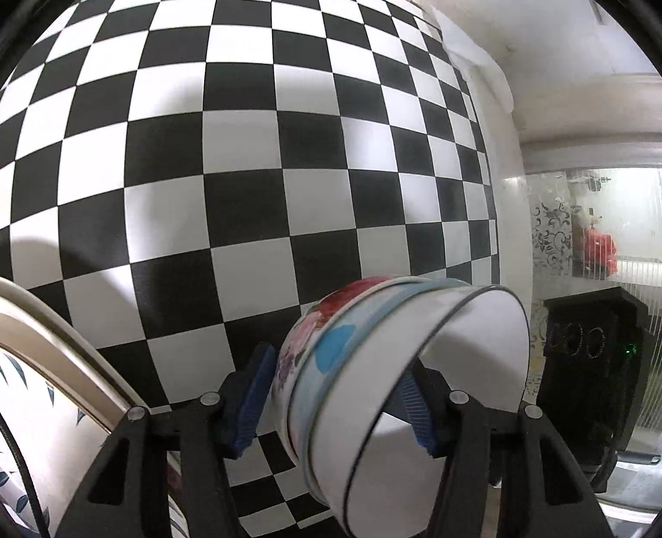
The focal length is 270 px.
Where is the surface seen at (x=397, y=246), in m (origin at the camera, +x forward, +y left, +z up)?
(0.182, -0.046, 0.016)

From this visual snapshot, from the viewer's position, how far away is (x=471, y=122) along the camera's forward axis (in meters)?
0.24

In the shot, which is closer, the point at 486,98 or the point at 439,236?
the point at 439,236

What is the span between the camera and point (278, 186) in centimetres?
13.8

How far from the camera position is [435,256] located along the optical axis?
0.20 m

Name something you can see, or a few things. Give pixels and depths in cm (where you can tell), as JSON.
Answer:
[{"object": "black-and-white checkered tabletop", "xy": [245, 177], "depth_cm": 12.9}, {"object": "leaf-patterned plate", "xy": [11, 407]}]

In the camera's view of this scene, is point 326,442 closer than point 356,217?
Yes

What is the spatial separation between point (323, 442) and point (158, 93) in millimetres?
177

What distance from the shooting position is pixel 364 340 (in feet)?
0.27

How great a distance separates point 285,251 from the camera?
0.465ft

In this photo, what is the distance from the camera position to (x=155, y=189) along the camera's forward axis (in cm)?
10.3

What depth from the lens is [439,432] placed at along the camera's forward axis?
6.3 centimetres

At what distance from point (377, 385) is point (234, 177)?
0.12 m

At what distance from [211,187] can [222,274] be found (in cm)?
4.4

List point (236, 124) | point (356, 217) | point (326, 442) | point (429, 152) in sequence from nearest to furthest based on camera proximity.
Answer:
point (326, 442), point (236, 124), point (356, 217), point (429, 152)

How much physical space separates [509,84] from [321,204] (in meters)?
0.47

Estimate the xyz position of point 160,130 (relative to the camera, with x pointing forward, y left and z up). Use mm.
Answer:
(102, 88, 72)

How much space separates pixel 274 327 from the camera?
13.9 cm
